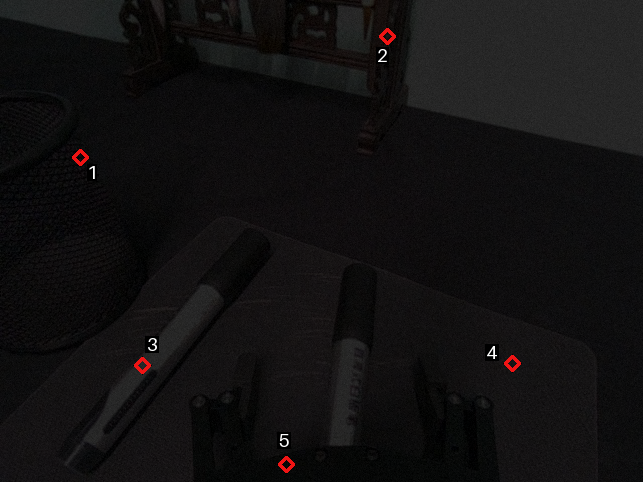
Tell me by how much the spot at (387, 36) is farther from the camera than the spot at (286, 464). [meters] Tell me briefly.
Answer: The gap is 0.179 m.
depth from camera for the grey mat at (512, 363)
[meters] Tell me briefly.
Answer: Around 0.189 m.
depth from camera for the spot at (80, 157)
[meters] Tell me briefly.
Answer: Roughly 0.173 m.
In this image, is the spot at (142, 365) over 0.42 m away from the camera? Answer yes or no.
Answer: No.
